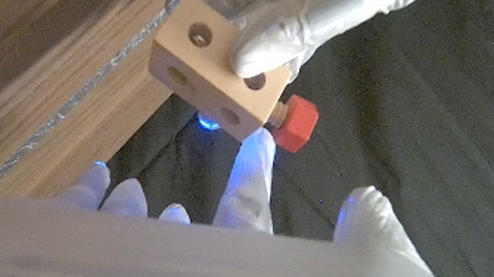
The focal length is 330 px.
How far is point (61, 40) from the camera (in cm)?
21.6
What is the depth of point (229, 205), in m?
0.127
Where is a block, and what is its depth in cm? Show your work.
Pixel: (216, 61)
Endpoints: (160, 25), (270, 110)
Apparent size = √((270 - 160)² + (110 - 25)²) = 139 px
Physical size ≈ 6.3 cm
Depth = focal length · physical size / apparent size = 330 · 6.3 / 139 = 15.0 cm
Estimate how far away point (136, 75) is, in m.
0.374
